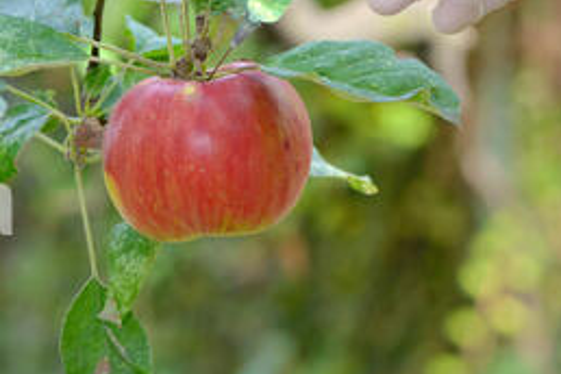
Question: Please identify which of the green leaf at <368, 75> and the surface at <385, 1> is nearest the camera.
Answer: green leaf at <368, 75>

Question: Quick one: depth of the red apple (millimeters)?
Answer: 623

Question: Estimate depth: the surface at <138, 194>. Use millimeters.
Answer: 632

Question: What distance separates the surface at <238, 129> from the camera (millimeters)?
Answer: 624

Question: Distance of the surface at <27, 46> from camera < 300 mm?
Answer: No.

